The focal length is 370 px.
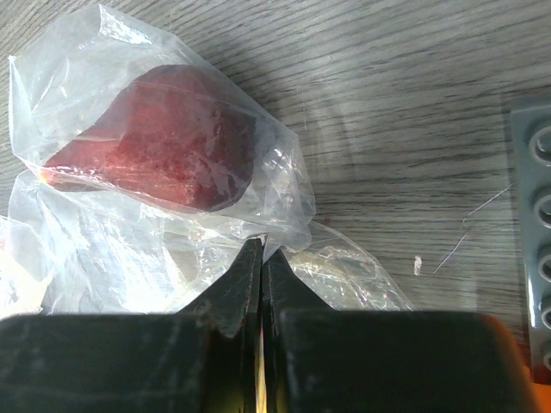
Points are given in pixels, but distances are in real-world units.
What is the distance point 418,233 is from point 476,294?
0.03 m

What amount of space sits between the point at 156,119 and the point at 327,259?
0.259 feet

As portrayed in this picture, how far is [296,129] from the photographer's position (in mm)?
127

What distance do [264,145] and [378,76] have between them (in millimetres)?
45

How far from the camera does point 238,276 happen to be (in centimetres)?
10.3

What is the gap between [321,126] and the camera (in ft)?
0.40

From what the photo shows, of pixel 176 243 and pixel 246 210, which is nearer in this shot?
pixel 246 210

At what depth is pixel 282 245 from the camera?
0.472ft

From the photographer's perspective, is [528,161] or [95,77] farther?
[95,77]

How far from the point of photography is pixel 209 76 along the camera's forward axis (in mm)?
129

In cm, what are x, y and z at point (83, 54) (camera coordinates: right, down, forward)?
(-8.6, -6.8, 16.4)

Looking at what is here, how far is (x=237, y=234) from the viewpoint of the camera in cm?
15.2

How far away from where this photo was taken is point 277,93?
0.12m

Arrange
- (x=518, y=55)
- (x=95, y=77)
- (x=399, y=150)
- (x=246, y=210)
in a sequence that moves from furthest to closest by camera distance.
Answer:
(x=95, y=77) → (x=246, y=210) → (x=399, y=150) → (x=518, y=55)

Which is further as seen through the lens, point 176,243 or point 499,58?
point 176,243

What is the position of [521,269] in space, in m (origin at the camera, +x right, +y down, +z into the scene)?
(0.072, 0.019, 0.110)

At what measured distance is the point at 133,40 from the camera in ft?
0.48

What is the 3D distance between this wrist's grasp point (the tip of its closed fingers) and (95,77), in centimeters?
10.7

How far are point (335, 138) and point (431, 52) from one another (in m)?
0.04

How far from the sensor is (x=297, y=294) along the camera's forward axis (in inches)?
3.55

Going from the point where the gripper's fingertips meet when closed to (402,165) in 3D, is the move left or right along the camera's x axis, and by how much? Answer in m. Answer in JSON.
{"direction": "right", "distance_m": 0.044}

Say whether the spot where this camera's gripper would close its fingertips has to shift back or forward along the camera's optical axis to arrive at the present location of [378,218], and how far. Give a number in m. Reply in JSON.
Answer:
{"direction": "back", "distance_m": 0.022}

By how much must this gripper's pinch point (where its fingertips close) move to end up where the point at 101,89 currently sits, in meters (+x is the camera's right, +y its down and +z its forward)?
(-0.072, -0.069, 0.014)

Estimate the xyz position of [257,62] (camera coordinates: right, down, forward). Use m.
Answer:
(-0.006, -0.047, 0.122)

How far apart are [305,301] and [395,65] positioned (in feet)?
0.22

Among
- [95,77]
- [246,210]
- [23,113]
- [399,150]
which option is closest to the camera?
[399,150]

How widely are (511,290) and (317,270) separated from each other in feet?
0.21
